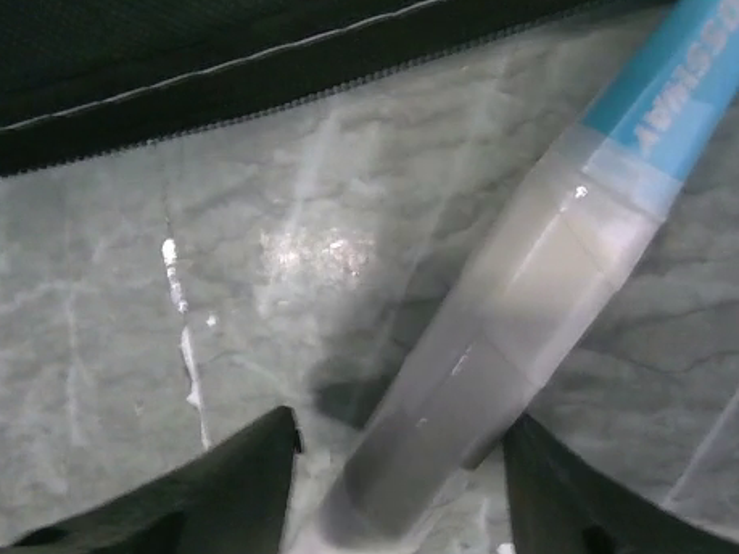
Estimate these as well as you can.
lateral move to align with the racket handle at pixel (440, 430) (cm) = right by 1.0
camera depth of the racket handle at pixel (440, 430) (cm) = 12.8
